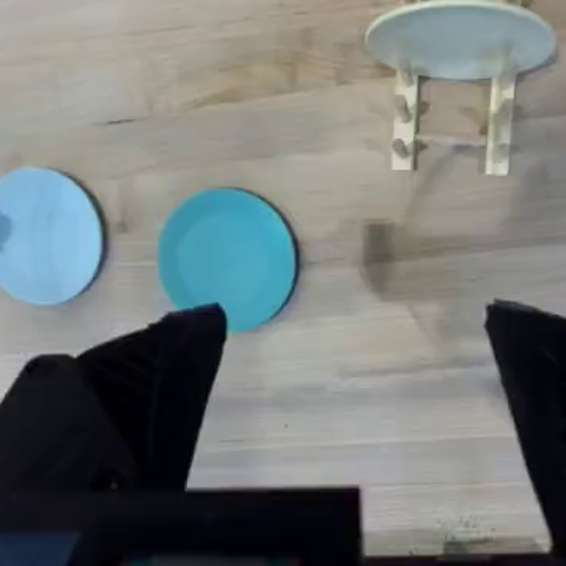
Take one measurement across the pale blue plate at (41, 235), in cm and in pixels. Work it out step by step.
True span ≈ 11.5 cm
Edges: (40, 169), (40, 304)
Span in pixels = 304 - 169 = 135 px
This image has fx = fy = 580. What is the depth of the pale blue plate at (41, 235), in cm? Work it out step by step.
Distance = focal length · true span / span in pixels = 580 · 11.5 / 135 = 49.4 cm
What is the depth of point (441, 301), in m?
0.440
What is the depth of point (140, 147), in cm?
46.6
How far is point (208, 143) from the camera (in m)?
0.456
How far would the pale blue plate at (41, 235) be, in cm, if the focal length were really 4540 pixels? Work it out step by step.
Distance = focal length · true span / span in pixels = 4540 · 11.5 / 135 = 386.7 cm
